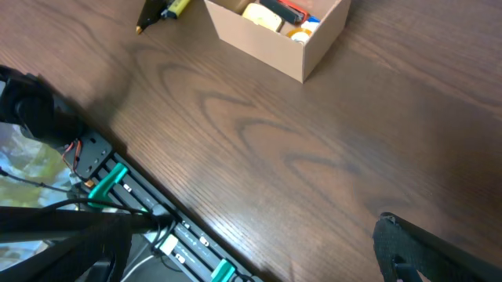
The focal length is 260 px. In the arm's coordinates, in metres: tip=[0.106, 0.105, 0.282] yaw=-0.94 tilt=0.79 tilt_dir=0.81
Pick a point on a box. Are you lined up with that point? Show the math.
Box: pixel (292, 56)
Where the gripper would land if it went straight down: (284, 232)
Offset right in the picture ≈ 0.025 m
Offset up in the picture ≈ 0.259 m
Picture right, in the arm's axes = (cos(yaw), sin(yaw)) = (cos(-0.94), sin(-0.94)) = (0.590, -0.808)
Picture up, in the arm's axes = (-sin(yaw), cos(yaw)) = (0.808, 0.590)
Move = offset right × picture right + offset up × picture up = 0.025 × (0.590, -0.808) + 0.259 × (0.808, 0.590) = (0.224, 0.133) m
Target = tip + move = (0.106, 0.105) + (0.224, 0.133) = (0.330, 0.238) m
Length of the move = √(0.224² + 0.133²) = 0.261 m
Lined up (within 0.02 m)? 0.261 ≥ 0.02, so no
